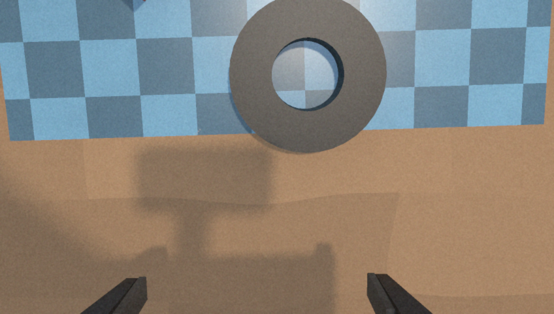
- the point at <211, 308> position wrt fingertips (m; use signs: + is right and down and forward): (-0.027, 0.049, 0.084)
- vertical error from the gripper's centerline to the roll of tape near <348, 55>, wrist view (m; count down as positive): -0.079
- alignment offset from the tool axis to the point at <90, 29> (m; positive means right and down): (-0.080, -0.092)
